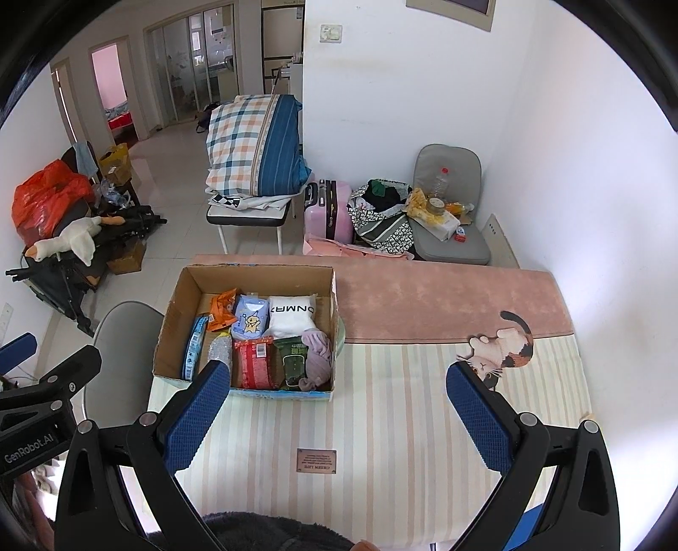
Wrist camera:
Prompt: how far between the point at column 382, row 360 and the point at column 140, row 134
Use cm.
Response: Around 481.8 cm

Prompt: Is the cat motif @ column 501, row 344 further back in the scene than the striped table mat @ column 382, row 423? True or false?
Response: True

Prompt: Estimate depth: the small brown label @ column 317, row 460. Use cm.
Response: Around 40.9 cm

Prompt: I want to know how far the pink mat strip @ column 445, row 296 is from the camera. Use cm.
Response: Around 63.2 cm

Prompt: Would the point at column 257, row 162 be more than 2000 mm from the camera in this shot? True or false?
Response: False

